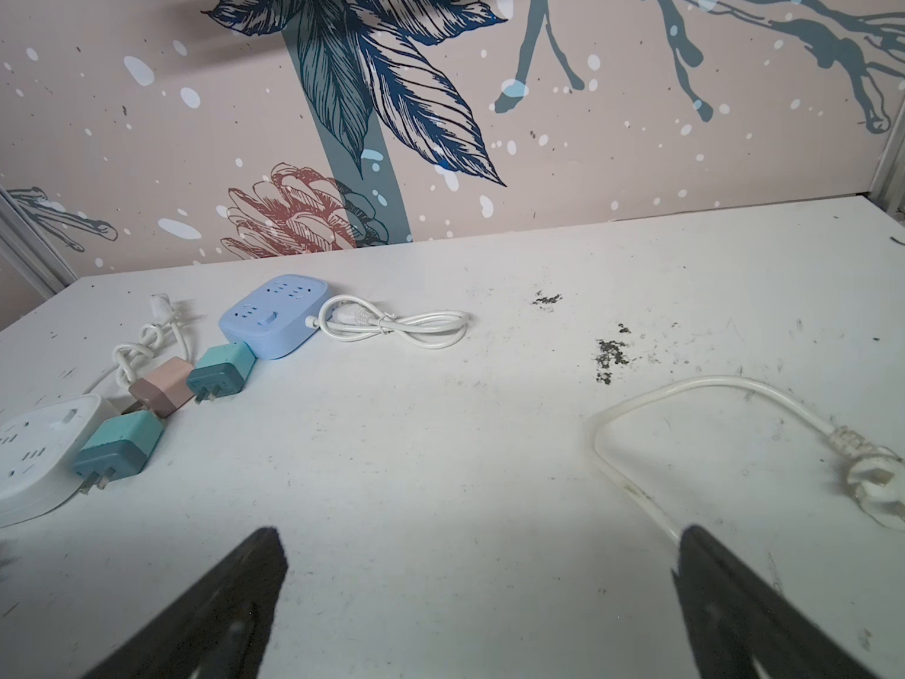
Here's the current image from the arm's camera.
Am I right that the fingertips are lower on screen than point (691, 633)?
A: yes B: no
B

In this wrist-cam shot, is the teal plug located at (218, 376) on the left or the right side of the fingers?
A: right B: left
B

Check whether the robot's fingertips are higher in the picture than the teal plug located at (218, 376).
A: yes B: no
B

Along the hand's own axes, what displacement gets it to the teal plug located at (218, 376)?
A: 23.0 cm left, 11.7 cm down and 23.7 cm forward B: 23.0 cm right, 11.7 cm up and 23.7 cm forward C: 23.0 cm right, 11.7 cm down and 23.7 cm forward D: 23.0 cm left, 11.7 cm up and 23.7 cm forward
A

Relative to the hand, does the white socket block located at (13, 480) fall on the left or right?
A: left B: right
A

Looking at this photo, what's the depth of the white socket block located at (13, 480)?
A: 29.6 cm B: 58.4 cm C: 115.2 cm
A

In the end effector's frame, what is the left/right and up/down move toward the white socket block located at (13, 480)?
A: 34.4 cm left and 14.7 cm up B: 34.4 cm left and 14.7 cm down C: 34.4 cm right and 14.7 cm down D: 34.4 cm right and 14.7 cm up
B

